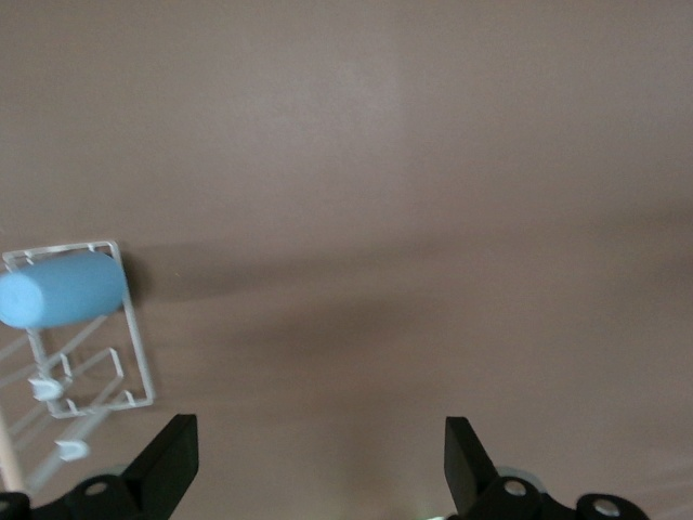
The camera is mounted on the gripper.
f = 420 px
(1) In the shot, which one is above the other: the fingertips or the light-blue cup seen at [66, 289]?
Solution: The light-blue cup seen at [66, 289] appears above the fingertips in the shot.
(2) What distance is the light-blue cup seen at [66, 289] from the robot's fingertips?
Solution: The light-blue cup seen at [66, 289] is 36.9 centimeters away.
